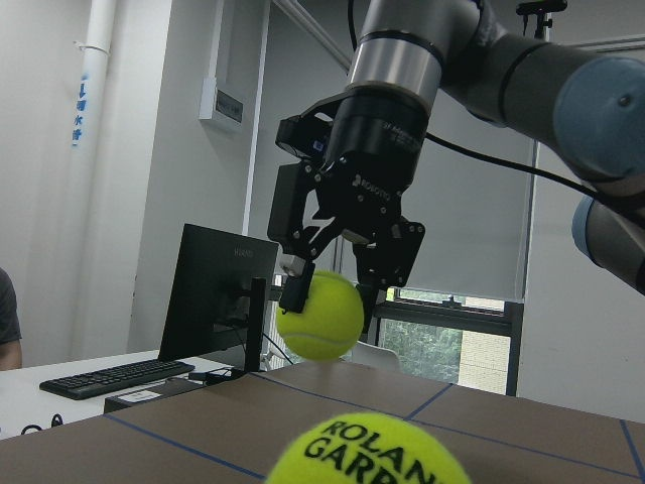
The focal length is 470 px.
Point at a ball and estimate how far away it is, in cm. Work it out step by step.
Pixel: (324, 332)
Endpoints: (291, 349), (355, 288)
Apparent span = sqrt((355 - 291)^2 + (349 - 288)^2) = 88 px
True span ≈ 6.2 cm
Distance = focal length * true span / apparent span = 470 * 6.2 / 88 = 33.1 cm
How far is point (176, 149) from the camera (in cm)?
255.7
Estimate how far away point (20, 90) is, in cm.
239.6
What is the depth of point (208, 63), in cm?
272.1
